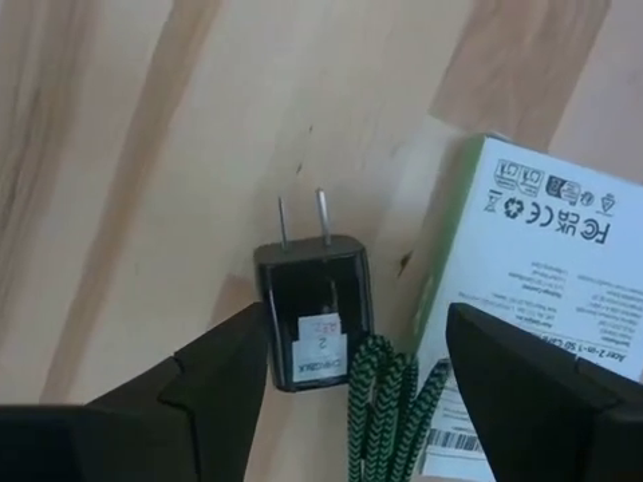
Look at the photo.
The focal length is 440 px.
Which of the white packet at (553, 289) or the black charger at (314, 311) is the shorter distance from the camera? The black charger
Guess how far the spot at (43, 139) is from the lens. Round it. 5 in
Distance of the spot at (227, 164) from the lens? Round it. 6 in
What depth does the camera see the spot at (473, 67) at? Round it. 6 in
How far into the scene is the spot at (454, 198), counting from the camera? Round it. 6 in
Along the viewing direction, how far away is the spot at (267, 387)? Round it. 6 in
